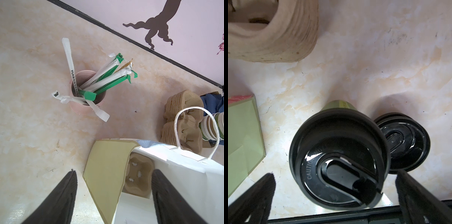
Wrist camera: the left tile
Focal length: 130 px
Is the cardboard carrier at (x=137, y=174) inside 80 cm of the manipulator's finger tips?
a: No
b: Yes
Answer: b: Yes
